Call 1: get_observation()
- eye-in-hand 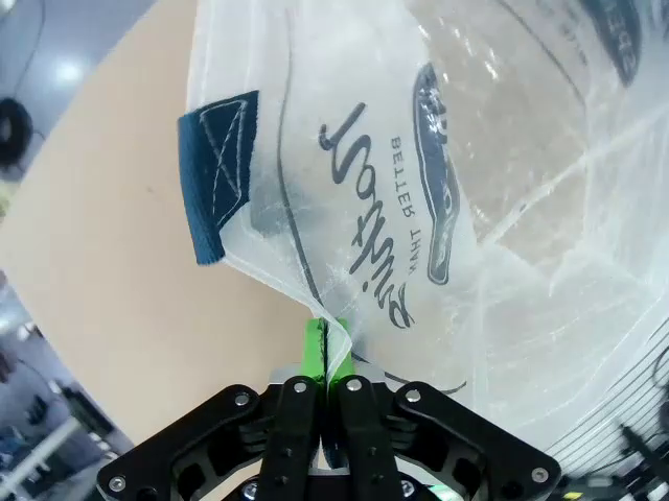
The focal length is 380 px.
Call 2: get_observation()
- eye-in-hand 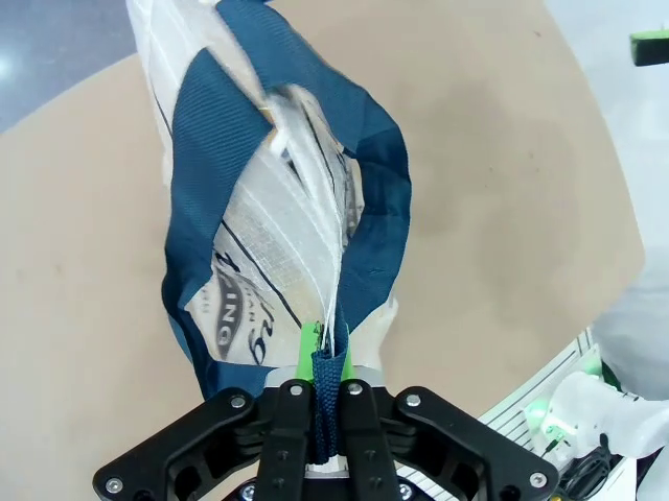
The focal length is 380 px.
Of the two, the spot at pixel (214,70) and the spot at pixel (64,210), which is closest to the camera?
The spot at pixel (214,70) sits closer.
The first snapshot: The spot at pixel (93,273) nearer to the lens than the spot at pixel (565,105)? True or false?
false
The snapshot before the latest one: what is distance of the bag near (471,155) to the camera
I'd estimate 31.4 centimetres.
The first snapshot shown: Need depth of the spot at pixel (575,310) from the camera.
That's 34.7 centimetres.
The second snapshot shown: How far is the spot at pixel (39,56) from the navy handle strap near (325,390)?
Around 175.4 centimetres.
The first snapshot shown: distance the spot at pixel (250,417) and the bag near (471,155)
That's roughly 29.2 centimetres.
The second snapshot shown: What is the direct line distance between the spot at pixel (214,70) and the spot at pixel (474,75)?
I'd say 45.2 centimetres.
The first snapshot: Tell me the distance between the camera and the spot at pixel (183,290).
About 40.1 centimetres from the camera.
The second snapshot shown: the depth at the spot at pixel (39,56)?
The camera is 105.1 centimetres from the spot at pixel (39,56).
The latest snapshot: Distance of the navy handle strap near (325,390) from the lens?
It's 11.3 centimetres away.
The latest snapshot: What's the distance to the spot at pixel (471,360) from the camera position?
It's about 45.0 centimetres away.
